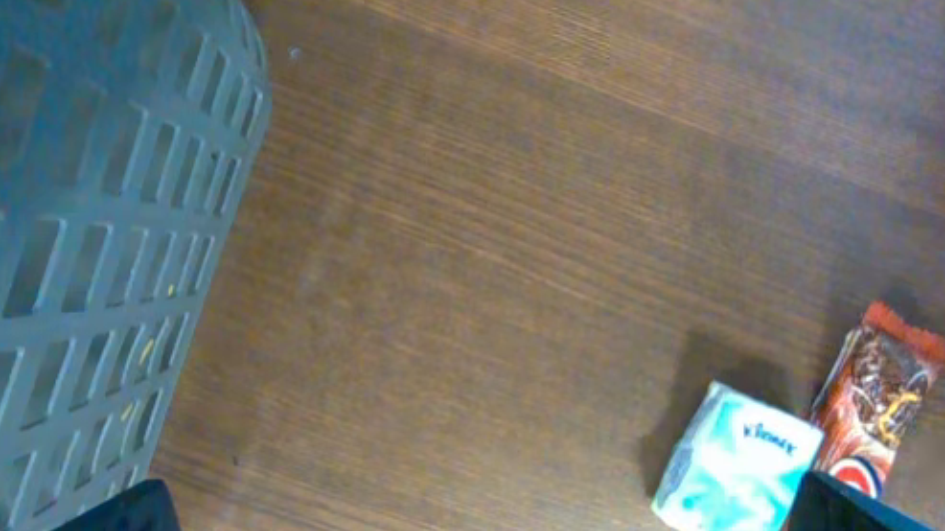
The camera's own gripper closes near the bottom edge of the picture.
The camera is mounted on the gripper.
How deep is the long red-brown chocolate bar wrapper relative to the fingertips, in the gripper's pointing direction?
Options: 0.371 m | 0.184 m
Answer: 0.184 m
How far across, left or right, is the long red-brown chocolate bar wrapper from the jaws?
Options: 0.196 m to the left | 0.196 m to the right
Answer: 0.196 m to the right
